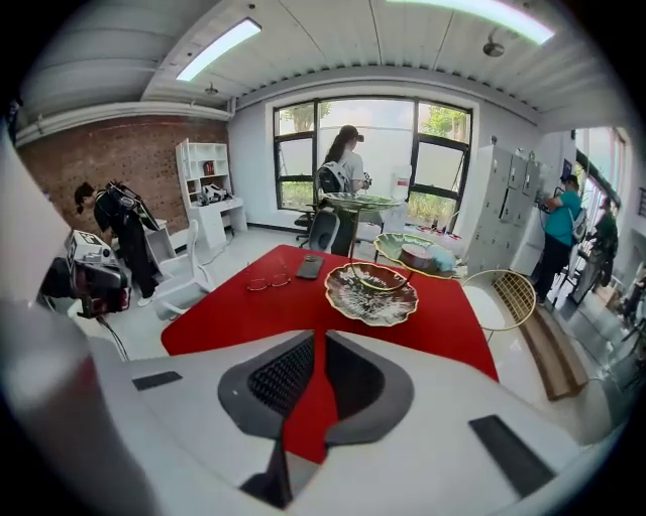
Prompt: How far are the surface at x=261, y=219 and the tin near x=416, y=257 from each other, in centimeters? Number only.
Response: 359.3

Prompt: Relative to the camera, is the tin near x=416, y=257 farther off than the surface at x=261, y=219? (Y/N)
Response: N

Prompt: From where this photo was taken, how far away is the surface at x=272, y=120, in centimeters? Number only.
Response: 241.9

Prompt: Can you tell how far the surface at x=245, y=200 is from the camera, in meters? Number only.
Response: 3.267

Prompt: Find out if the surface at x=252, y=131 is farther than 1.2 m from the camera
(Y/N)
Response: Y

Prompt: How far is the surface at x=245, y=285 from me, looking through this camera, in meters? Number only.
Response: 0.464

